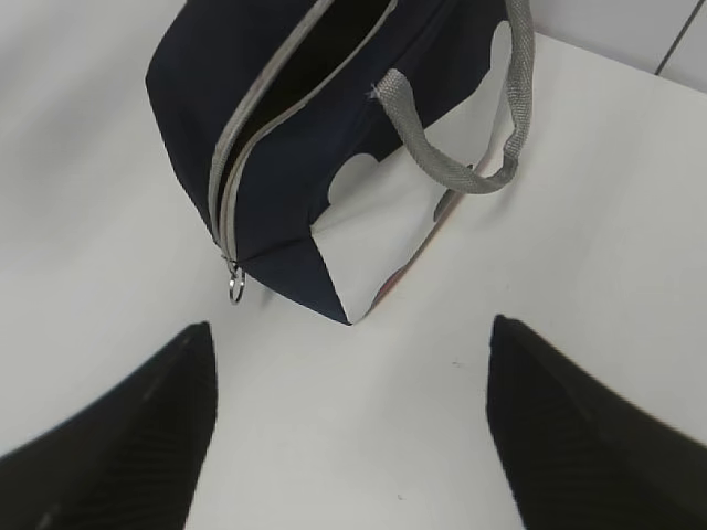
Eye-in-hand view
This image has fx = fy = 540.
distance from camera to the surface at (60, 388):
0.413 m.
distance from camera to the surface at (624, 180):
0.456 m.
distance from camera to the surface at (40, 256):
0.466 m.
distance from camera to the surface at (438, 250):
0.441 m.
distance from camera to the surface at (260, 135):
0.259 m.
